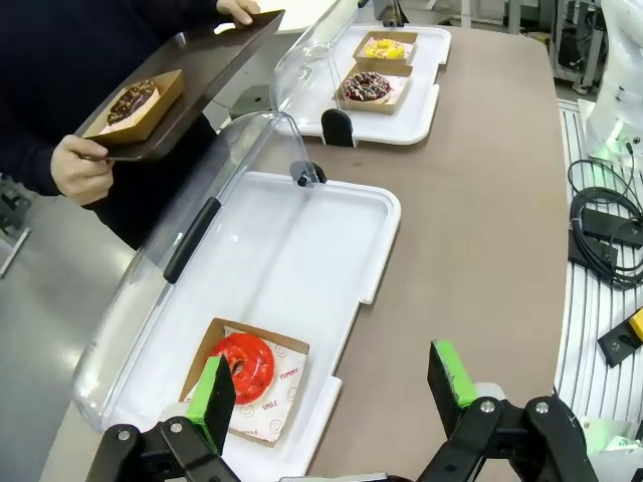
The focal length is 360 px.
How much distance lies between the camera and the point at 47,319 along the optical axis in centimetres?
181.6

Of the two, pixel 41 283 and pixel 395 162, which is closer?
pixel 395 162

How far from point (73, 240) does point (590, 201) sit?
275.7 cm

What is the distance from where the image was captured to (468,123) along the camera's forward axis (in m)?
0.61

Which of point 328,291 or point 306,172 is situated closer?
point 328,291

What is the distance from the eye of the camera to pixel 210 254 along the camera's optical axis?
1.848 ft

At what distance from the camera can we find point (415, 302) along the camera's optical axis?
0.46 metres

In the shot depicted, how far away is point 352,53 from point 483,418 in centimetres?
87.5

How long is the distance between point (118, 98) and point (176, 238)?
29.1cm

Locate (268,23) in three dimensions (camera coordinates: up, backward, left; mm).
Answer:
(374, -528, 88)

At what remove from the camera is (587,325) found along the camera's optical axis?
504 millimetres

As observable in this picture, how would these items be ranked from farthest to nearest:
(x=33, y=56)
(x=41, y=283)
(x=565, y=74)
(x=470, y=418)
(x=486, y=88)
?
(x=41, y=283), (x=565, y=74), (x=486, y=88), (x=33, y=56), (x=470, y=418)

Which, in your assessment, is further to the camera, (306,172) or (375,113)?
(375,113)

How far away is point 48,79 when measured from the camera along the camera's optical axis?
43.5 centimetres

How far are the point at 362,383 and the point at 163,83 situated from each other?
0.49 metres

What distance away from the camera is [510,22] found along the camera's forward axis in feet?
5.64

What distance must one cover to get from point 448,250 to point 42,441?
221.8 cm

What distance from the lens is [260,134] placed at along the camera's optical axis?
1.364 ft

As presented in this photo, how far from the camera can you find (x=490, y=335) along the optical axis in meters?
0.41

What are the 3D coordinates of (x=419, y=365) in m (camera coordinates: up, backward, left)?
(-0.143, -0.411, -0.118)

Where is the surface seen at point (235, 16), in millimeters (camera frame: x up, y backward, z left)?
(422, -565, 157)

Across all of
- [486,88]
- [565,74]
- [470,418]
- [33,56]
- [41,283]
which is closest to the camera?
[470,418]

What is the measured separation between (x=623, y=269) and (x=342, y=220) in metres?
0.54
